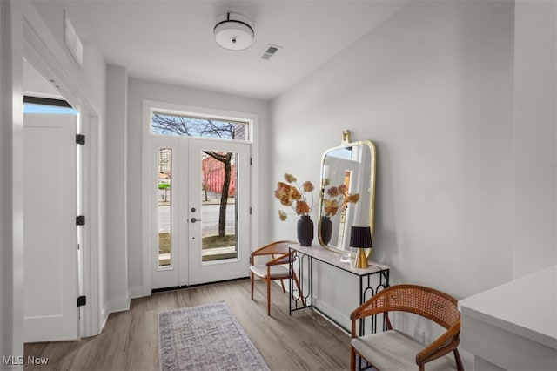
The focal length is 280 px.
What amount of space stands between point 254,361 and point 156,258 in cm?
211

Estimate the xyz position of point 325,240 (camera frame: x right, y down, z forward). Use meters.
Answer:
(0.48, 0.56, 2.84)

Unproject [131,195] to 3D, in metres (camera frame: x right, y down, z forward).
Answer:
(-1.84, 0.13, 3.50)

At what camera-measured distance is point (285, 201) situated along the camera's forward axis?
2918 millimetres

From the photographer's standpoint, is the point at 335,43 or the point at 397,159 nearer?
the point at 397,159

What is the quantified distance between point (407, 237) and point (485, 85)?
1.09m

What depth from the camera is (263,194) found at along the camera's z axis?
4281mm

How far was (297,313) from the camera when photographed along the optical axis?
3.03 metres

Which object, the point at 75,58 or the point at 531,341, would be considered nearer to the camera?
the point at 531,341

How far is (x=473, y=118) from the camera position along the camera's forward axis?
167 centimetres

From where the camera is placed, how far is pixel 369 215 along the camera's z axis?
7.66 feet

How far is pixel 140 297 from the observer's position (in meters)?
3.49

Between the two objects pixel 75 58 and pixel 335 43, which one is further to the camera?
pixel 335 43

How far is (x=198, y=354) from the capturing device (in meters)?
2.25

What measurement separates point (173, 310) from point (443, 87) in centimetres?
328

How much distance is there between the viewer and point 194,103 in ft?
12.6

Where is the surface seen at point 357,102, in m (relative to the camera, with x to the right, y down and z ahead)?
(0.73, -0.77, 2.57)

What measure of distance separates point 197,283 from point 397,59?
3.54 metres

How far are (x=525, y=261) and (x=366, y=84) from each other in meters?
1.82

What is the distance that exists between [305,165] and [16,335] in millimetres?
2789

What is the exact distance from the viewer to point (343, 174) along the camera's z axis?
266 cm

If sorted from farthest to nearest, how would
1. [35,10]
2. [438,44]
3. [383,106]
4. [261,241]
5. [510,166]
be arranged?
[261,241], [383,106], [438,44], [510,166], [35,10]

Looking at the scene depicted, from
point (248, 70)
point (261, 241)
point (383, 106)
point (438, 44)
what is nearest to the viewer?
point (438, 44)
